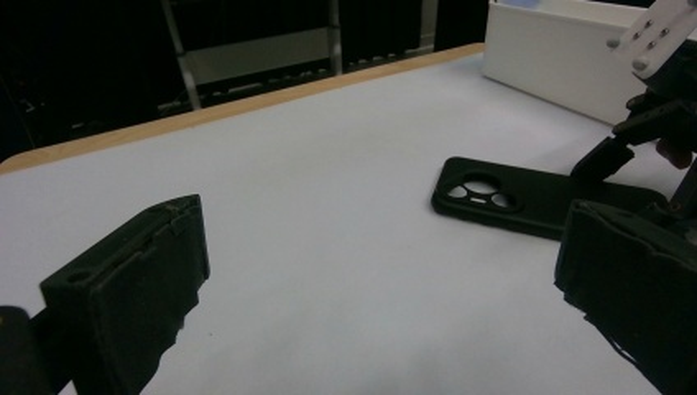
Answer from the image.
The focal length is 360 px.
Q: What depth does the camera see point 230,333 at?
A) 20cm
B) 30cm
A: A) 20cm
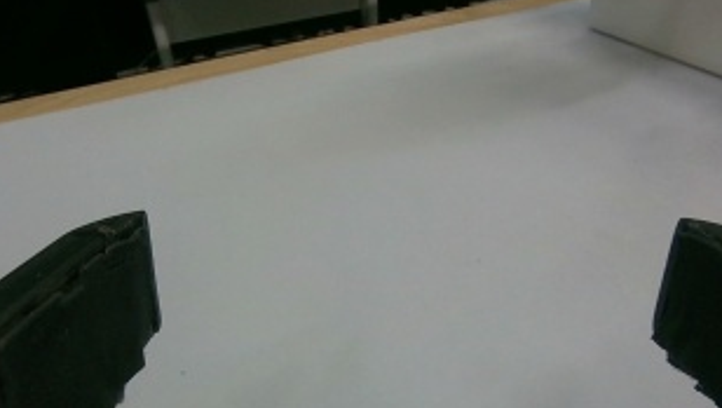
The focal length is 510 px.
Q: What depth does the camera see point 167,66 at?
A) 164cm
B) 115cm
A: A) 164cm
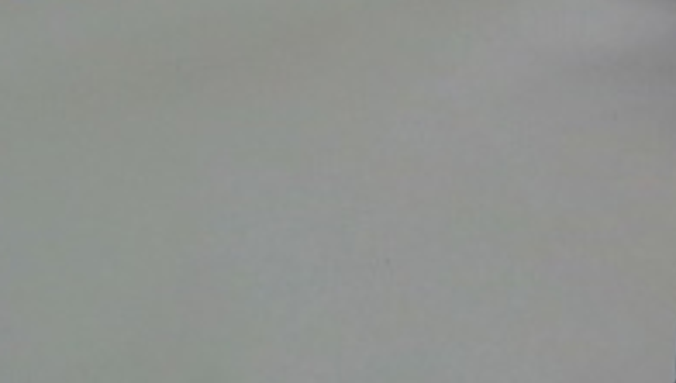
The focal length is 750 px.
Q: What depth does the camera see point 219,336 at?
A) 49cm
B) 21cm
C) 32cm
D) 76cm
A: B) 21cm
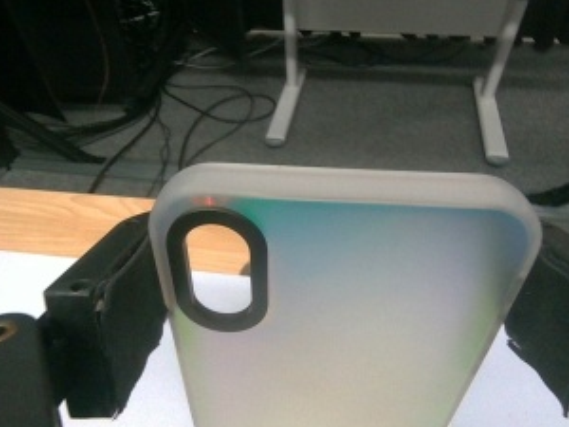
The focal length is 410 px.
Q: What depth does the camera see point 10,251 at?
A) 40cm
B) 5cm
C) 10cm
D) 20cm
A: A) 40cm
